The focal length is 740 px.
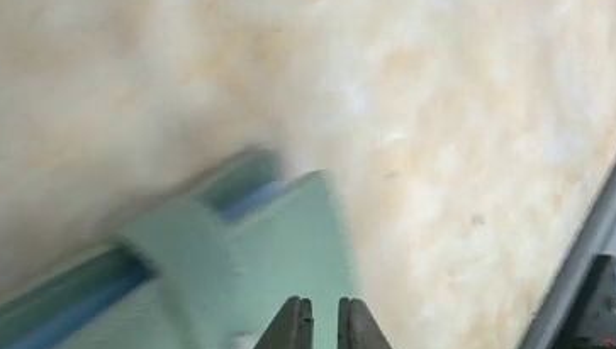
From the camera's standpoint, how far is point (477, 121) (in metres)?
0.325

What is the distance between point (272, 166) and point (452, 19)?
12.8cm

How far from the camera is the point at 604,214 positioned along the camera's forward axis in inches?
18.76

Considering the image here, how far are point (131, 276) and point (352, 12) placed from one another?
5.04 inches

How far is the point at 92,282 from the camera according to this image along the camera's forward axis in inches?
6.01

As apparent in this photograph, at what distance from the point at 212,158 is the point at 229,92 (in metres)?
0.019

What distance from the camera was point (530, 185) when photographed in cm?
37.7

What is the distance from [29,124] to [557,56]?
32.0 centimetres

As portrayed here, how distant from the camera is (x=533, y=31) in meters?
0.374

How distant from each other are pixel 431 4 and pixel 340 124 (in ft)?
0.255

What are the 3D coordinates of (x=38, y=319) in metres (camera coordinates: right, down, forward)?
(-0.053, 0.029, 0.144)

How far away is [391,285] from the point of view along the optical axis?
0.269 meters

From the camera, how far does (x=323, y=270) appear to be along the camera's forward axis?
0.197m

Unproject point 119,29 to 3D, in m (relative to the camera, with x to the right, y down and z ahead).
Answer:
(-0.043, -0.033, 0.172)

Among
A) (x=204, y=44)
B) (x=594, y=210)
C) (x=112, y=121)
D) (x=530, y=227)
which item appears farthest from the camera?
(x=594, y=210)

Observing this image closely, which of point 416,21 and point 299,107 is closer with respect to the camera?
point 299,107

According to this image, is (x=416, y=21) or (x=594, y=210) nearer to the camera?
(x=416, y=21)

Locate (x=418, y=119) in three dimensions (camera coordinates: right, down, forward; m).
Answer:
(0.042, -0.021, 0.282)

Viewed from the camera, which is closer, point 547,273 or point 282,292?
point 282,292

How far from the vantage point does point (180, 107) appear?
0.186 metres

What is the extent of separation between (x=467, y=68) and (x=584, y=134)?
0.534 ft

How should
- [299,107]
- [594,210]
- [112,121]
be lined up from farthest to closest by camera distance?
[594,210], [299,107], [112,121]

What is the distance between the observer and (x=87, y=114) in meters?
0.165
